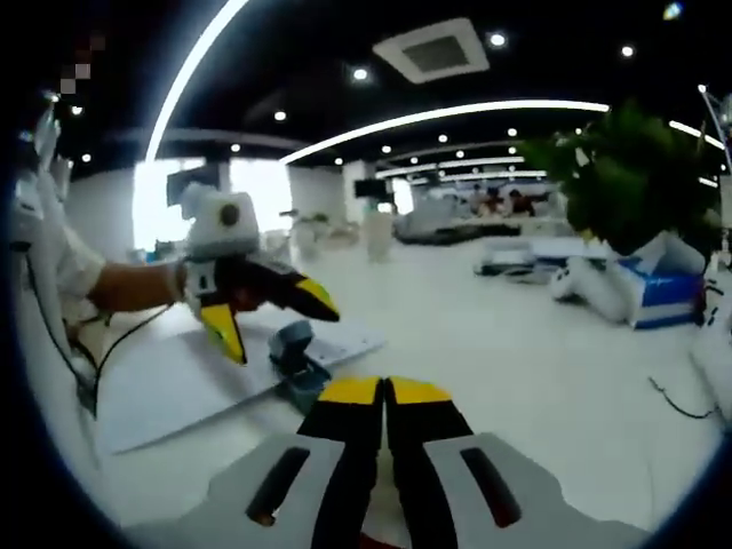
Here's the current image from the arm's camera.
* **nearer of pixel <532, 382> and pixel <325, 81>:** Pixel <532, 382>.
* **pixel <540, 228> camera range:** 2.34 m.
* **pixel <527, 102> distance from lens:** 2.71 m.
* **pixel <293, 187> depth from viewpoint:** 5.28 m.
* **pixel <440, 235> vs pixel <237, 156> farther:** Pixel <237, 156>.
